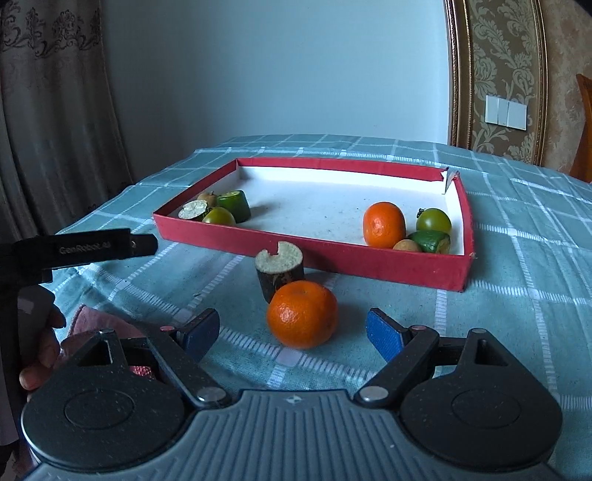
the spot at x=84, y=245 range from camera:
130 mm.
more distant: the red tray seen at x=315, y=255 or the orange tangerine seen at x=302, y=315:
The red tray.
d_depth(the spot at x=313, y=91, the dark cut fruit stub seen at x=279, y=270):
597 mm.
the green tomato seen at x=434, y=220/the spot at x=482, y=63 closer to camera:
The green tomato seen at x=434, y=220.
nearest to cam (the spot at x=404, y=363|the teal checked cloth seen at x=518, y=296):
The spot at x=404, y=363.
